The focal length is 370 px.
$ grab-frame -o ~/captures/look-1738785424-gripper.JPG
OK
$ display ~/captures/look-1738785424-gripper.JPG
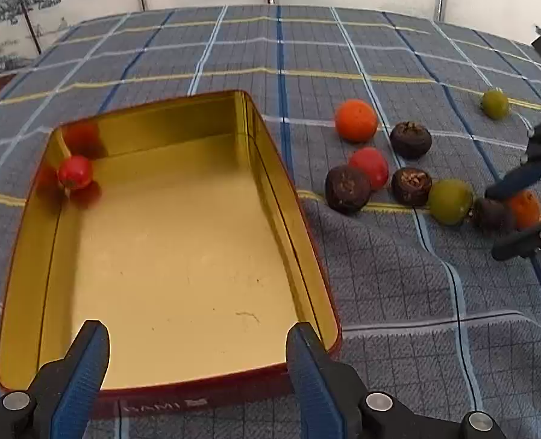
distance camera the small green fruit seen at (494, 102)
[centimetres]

36.6 cm.

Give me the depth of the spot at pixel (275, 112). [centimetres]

36.7 cm.

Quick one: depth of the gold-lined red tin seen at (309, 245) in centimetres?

20.2 cm.

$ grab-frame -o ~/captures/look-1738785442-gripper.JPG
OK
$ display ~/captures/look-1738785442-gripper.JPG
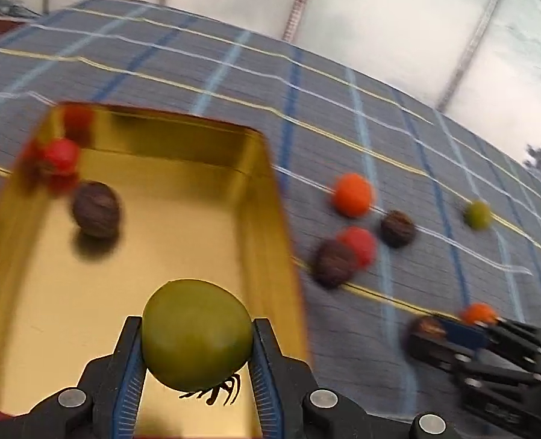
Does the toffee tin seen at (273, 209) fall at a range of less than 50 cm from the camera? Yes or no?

Yes.

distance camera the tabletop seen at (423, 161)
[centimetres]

49.8 cm.

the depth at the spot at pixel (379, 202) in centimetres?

38.1 cm.

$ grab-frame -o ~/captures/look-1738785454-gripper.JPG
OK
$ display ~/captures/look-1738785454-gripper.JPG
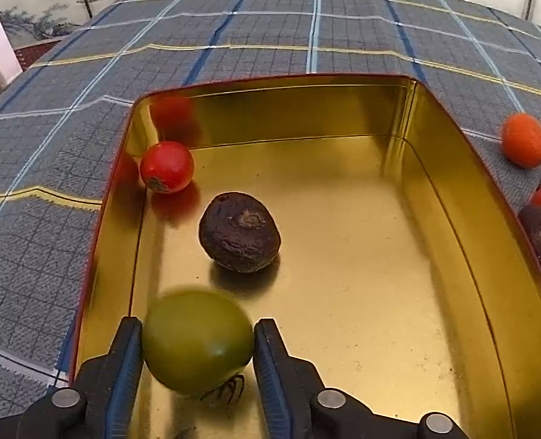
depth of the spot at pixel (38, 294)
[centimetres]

16.8 cm.

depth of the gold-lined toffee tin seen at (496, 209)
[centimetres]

15.0 cm.

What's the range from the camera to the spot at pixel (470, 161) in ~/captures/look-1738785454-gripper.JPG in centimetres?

16.8 cm.

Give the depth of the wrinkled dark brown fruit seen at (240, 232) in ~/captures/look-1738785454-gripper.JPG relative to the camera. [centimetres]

16.4 cm.

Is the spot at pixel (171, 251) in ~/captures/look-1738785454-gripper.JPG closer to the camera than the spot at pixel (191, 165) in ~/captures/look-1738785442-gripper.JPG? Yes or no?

Yes.

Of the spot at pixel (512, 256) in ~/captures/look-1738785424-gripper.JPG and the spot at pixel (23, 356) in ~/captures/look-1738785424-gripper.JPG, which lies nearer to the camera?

The spot at pixel (23, 356) in ~/captures/look-1738785424-gripper.JPG.

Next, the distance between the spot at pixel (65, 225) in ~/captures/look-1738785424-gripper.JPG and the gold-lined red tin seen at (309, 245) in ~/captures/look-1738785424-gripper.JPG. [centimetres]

19.6 cm.

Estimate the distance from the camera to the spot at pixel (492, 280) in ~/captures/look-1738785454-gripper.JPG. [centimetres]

15.5 cm.

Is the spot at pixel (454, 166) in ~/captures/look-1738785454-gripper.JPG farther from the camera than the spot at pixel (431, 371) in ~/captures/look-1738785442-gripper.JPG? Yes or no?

No.

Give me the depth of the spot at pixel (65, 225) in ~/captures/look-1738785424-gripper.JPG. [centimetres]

26.5 cm.

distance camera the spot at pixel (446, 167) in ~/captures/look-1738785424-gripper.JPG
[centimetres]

31.8 cm.

